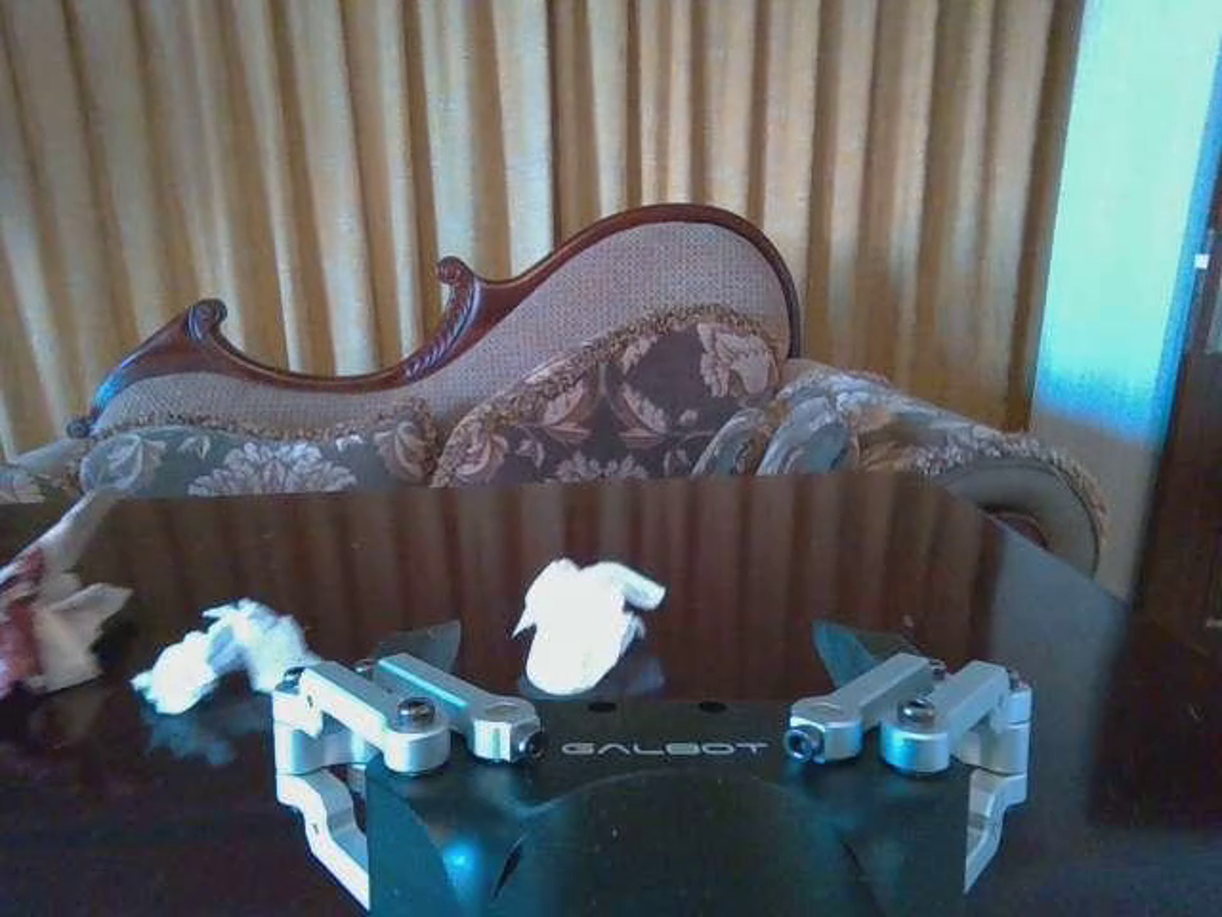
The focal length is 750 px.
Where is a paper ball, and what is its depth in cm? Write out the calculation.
Location: (577, 619)
Endpoints: (525, 597), (626, 652)
Apparent size = sqrt((626 - 525)**2 + (652 - 597)**2) = 115 px
Real size ~ 5.7 cm
Distance from the camera = focal length * real size / apparent size = 750 * 5.7 / 115 = 37.2 cm
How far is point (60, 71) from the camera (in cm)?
198.5
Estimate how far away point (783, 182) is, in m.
2.23
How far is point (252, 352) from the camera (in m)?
2.20
